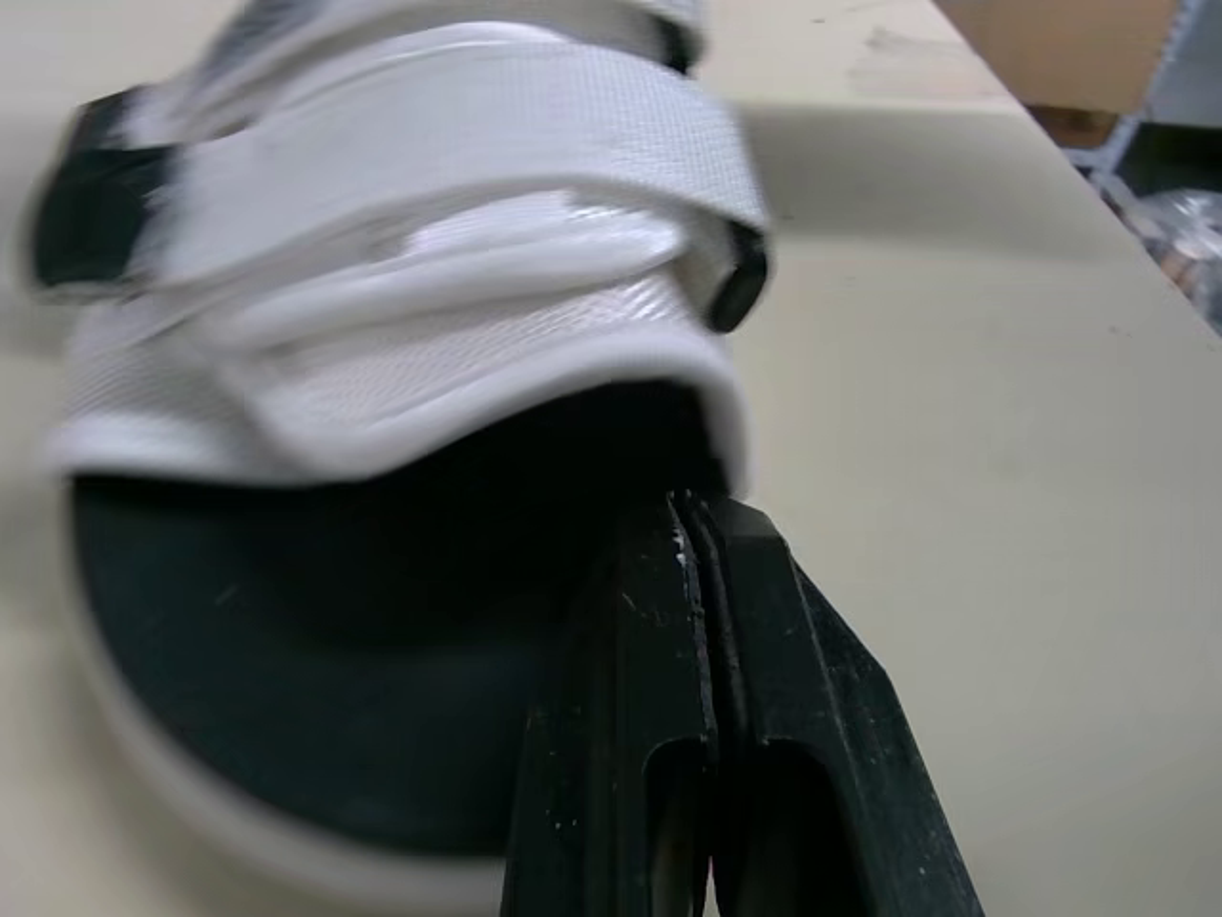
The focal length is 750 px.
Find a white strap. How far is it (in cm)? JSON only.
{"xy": [422, 138], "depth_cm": 8.9}
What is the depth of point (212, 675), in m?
0.090
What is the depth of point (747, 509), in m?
0.085
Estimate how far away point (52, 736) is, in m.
0.097
